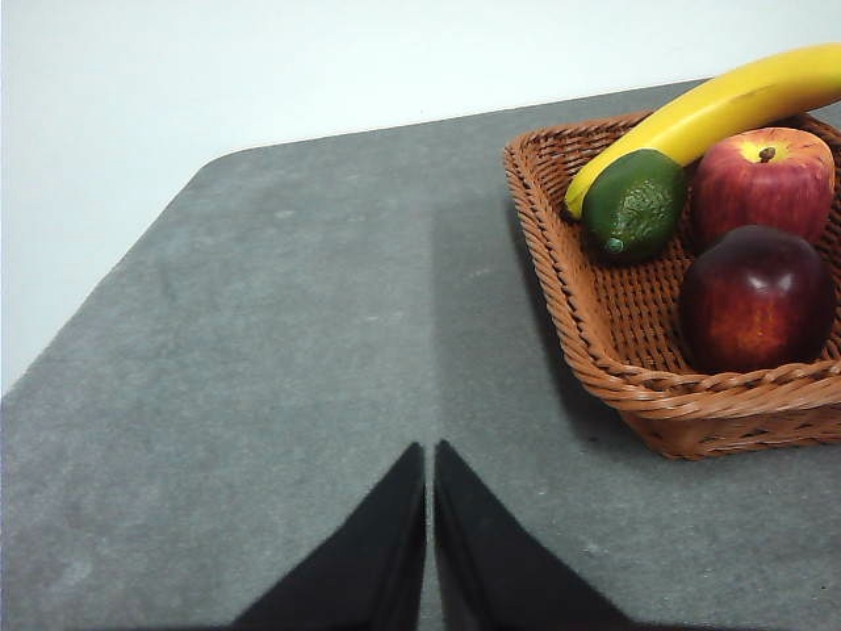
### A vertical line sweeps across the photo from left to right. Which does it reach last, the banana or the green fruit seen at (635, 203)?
the banana

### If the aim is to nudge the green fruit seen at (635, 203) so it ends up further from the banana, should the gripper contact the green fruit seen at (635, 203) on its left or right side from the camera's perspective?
right

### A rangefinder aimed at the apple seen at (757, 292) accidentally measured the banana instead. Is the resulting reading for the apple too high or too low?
too high

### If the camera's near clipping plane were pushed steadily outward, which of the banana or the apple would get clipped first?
the apple

